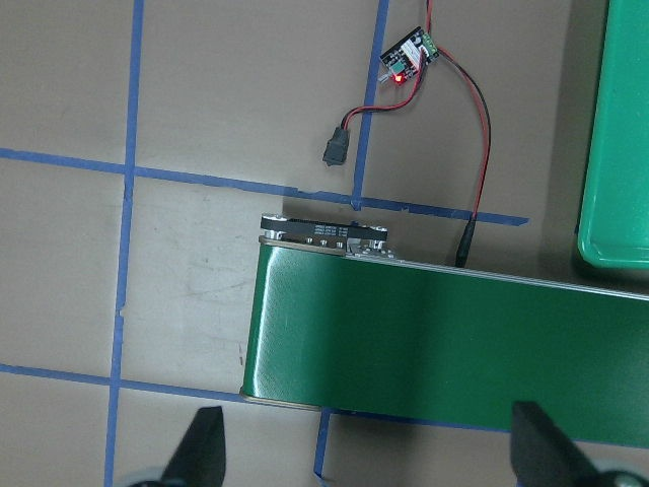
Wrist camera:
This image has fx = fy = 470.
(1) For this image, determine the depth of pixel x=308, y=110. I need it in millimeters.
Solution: 483 mm
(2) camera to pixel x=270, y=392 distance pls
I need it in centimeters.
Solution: 45.0 cm
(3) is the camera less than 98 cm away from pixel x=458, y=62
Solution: Yes
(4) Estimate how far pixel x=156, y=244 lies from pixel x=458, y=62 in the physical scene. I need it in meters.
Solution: 0.367 m
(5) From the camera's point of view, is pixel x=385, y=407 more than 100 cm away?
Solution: No
